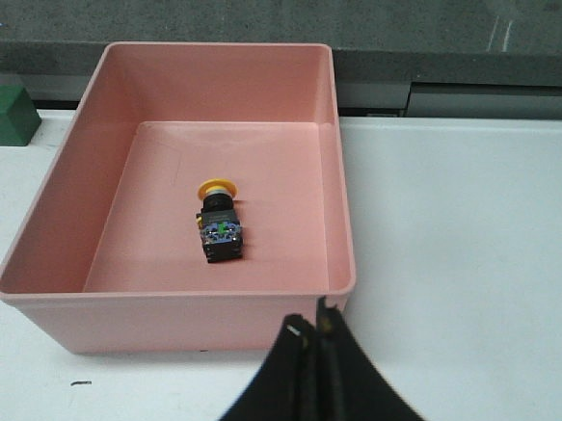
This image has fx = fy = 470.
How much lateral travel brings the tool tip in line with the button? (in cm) left: 8.5 centimeters
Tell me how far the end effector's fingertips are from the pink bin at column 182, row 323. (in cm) 25.2 centimeters
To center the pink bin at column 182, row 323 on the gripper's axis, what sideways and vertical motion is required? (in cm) left: 9.4 centimeters, down: 12.1 centimeters
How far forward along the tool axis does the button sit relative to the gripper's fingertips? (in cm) 31.4 centimeters
